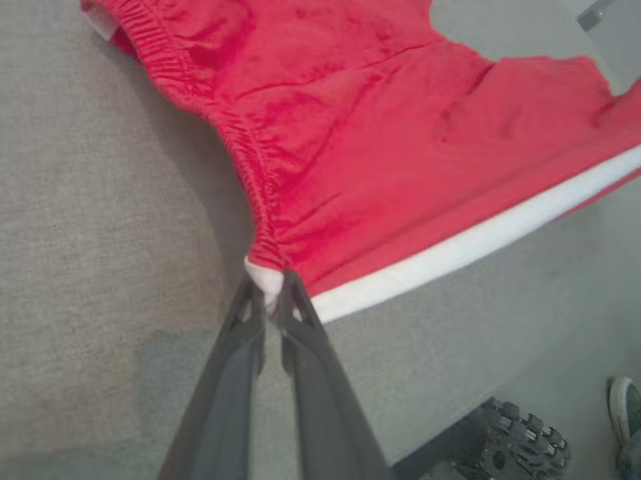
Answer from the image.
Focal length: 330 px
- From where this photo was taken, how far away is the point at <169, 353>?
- Approx. 5.9 inches
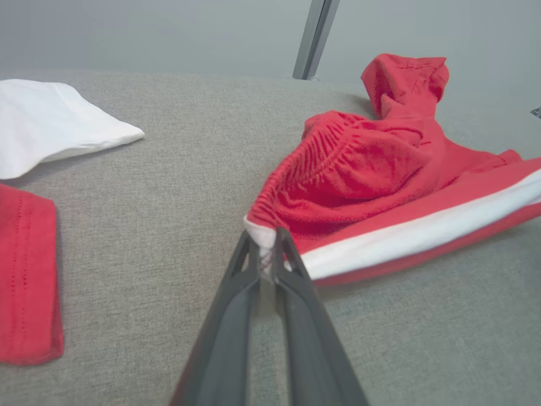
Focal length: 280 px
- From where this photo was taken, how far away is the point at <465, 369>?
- Approx. 6.4 inches
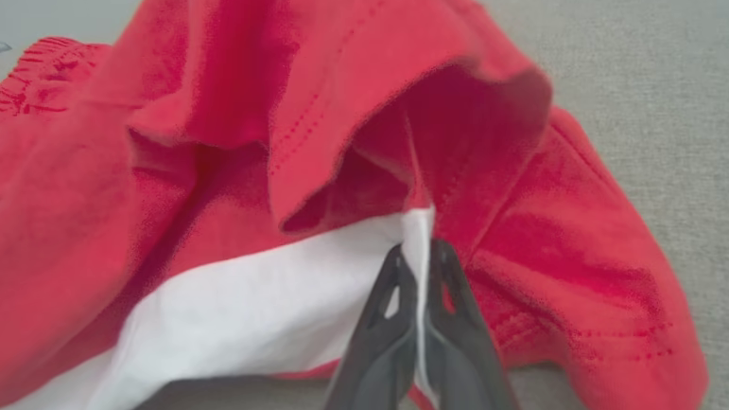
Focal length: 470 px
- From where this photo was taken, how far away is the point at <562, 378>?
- Approx. 4.8 inches
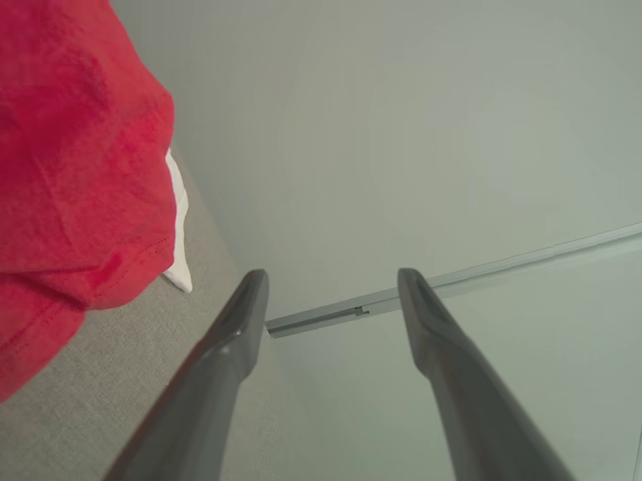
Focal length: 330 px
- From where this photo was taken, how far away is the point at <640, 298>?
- Approx. 29.5 inches
